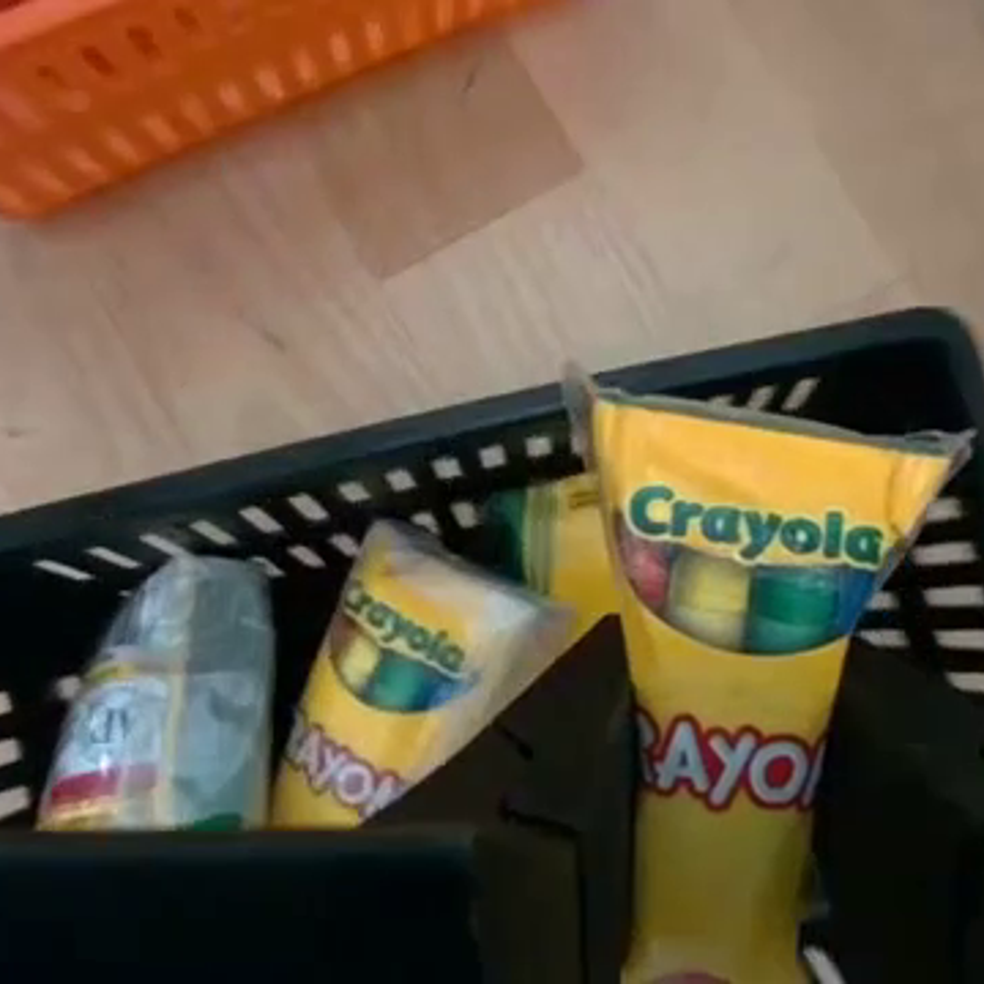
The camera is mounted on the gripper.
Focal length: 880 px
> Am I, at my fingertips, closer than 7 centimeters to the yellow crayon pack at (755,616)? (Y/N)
Y
